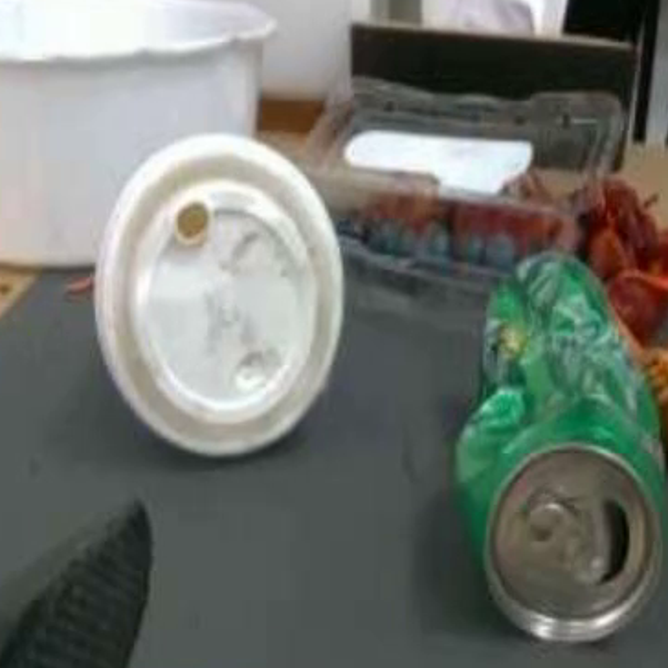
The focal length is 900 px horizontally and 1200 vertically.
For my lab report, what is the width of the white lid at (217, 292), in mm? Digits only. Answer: 91
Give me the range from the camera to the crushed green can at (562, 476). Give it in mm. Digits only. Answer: 262
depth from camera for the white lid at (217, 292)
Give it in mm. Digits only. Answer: 326
